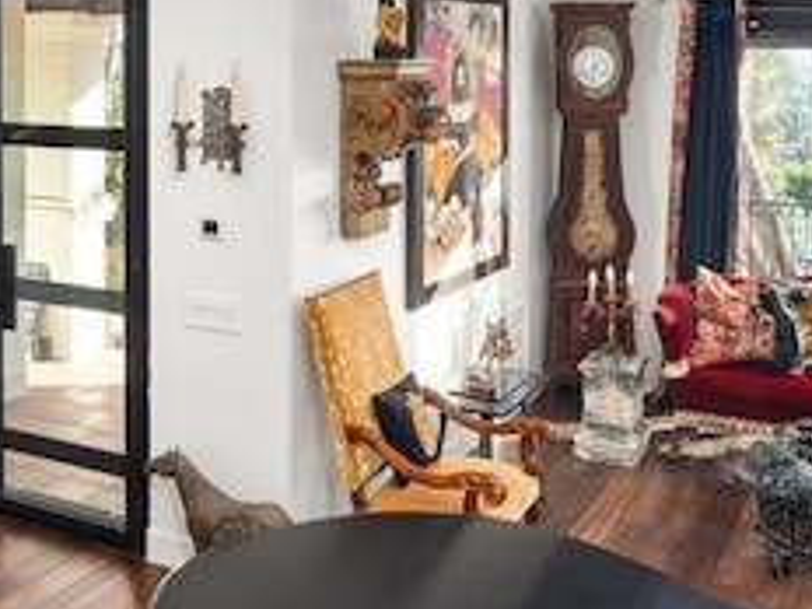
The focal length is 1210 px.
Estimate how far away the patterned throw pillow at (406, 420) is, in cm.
444.5
